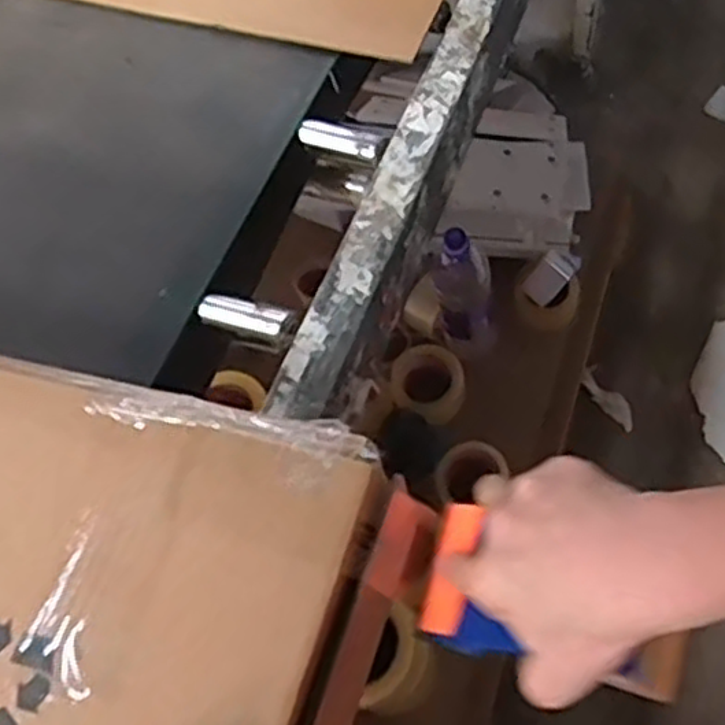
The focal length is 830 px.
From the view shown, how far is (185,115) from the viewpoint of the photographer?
2.702ft

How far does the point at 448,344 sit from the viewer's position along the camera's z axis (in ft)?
4.599

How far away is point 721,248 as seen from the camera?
157.8 centimetres

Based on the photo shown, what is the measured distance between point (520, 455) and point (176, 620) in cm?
99.6

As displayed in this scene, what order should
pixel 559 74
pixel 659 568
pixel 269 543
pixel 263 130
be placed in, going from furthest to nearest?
pixel 559 74 → pixel 263 130 → pixel 269 543 → pixel 659 568

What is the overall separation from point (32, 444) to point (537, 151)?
1.147 meters

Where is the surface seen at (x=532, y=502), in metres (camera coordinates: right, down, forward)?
(0.086, 0.067, 0.426)

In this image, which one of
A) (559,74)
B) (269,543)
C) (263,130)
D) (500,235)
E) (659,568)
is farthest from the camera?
(559,74)

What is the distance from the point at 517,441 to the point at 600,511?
101.0cm

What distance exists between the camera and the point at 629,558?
0.382 m

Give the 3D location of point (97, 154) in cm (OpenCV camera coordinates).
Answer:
(-23.9, -19.7, 81.1)

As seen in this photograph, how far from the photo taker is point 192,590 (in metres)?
0.469

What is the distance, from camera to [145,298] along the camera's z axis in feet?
2.437

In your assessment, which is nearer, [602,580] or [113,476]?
[602,580]

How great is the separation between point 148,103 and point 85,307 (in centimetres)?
22.2

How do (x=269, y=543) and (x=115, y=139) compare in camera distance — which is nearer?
(x=269, y=543)

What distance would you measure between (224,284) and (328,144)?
0.539 feet

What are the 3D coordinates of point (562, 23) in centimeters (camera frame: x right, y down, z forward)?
(44.7, -76.0, 174.2)

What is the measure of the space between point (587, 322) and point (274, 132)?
2.513ft

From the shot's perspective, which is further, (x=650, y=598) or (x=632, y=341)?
(x=632, y=341)

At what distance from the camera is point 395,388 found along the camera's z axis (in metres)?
1.317

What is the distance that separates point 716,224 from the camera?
1613mm

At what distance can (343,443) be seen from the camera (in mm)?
495
